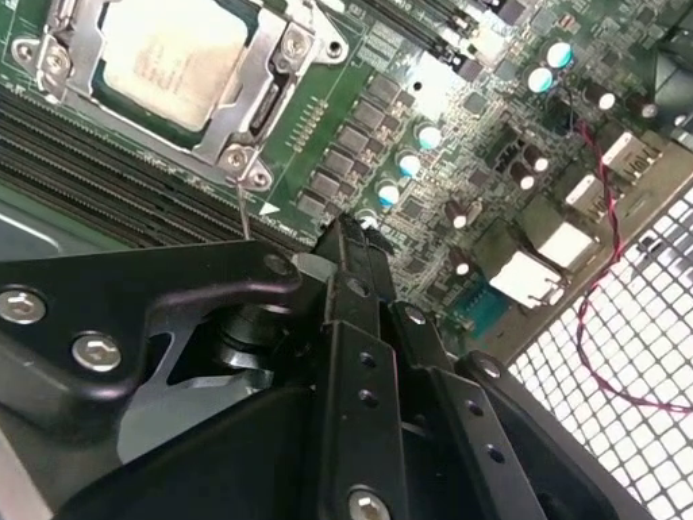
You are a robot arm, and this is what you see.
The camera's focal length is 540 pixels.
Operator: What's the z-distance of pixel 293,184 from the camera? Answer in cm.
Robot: 21.2 cm
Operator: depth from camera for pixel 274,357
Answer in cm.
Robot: 11.1 cm
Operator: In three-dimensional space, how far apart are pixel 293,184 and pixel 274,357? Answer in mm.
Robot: 113 mm
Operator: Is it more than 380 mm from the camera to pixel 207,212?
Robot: nope
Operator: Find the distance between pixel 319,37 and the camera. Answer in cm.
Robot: 18.4 cm
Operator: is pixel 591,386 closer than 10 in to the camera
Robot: yep
